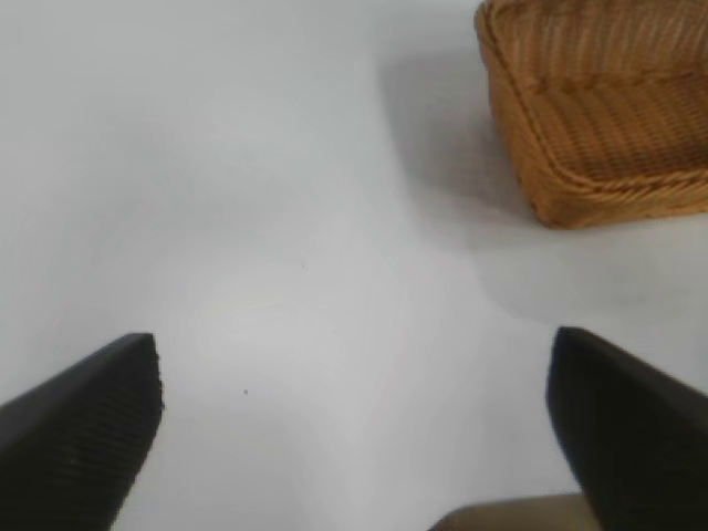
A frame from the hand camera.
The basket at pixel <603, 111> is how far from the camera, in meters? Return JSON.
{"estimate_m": 0.473}
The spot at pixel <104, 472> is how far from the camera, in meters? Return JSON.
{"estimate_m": 0.100}
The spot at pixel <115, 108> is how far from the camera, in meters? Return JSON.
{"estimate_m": 0.476}
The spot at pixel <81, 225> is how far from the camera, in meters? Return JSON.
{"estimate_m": 0.419}
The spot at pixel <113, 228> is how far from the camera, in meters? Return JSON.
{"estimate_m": 0.418}
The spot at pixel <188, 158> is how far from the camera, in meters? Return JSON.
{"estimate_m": 0.453}
